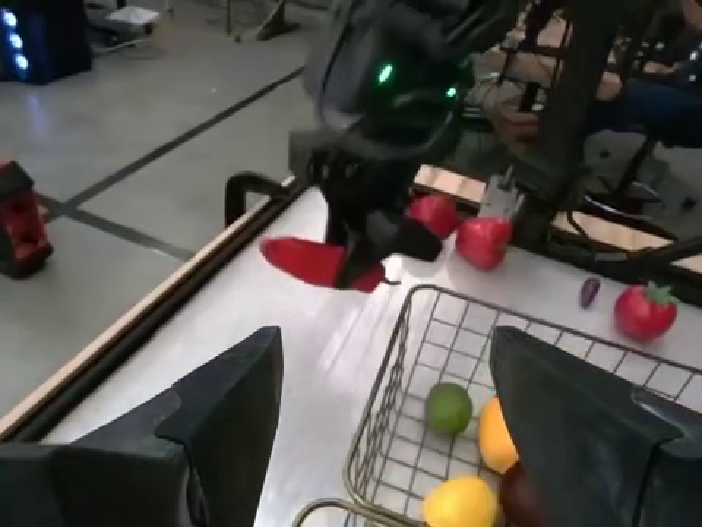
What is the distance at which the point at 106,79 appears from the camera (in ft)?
10.695

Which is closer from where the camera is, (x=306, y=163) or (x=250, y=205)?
(x=306, y=163)

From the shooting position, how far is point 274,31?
4.714 m

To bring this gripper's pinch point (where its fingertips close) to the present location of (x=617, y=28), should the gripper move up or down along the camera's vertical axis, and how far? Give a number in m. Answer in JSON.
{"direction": "up", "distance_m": 0.272}

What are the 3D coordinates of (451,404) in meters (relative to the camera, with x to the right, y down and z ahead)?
(0.094, 0.133, 0.445)

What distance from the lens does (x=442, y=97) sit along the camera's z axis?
34.1cm

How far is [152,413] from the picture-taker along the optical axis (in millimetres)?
66

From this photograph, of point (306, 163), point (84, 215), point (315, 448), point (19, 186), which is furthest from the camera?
point (84, 215)

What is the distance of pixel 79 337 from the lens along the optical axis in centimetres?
153.1

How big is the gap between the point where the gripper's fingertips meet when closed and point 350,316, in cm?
47.1

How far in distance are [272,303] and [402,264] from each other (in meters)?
0.202

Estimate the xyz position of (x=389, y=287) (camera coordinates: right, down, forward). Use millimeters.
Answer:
(51, 32, 630)

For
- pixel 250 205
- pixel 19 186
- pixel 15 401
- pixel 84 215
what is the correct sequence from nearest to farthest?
1. pixel 250 205
2. pixel 15 401
3. pixel 19 186
4. pixel 84 215

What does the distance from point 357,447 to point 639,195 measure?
310.6 centimetres

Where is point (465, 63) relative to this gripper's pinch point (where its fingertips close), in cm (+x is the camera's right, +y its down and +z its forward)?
(7.3, -16.2, 22.8)

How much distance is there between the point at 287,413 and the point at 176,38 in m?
4.512

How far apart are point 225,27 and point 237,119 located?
2130mm

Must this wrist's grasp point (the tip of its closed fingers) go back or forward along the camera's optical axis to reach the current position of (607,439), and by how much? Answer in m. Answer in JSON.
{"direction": "back", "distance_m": 0.043}

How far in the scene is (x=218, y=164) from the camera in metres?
2.582

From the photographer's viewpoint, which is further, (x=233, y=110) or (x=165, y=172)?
(x=233, y=110)

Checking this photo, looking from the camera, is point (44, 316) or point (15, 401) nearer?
point (15, 401)

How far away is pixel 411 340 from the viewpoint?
559mm

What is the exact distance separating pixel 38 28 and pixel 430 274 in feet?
10.957

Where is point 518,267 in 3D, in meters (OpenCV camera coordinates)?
(0.249, 0.006, 0.710)

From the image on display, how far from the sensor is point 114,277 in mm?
1771

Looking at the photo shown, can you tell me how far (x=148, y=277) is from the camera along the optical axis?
5.897 feet

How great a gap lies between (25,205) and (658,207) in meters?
3.248
